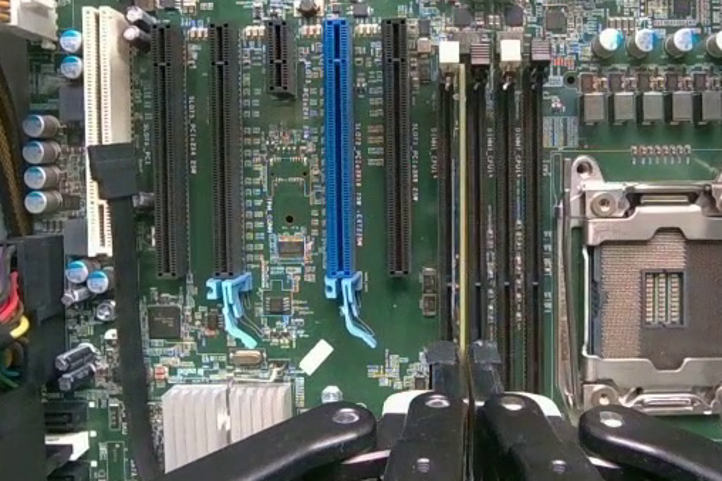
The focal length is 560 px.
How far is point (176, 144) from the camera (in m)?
0.201
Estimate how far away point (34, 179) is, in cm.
19.8
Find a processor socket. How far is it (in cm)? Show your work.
Location: (663, 271)
Opposite edges: (662, 183), (666, 414)
Apparent size = √((666 − 662)² + (414 − 183)²) = 231 px
Physical size ≈ 8.4 cm
Distance = focal length × physical size ÷ apparent size = 560 × 8.4 ÷ 231 = 20.4 cm
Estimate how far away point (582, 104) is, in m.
0.202
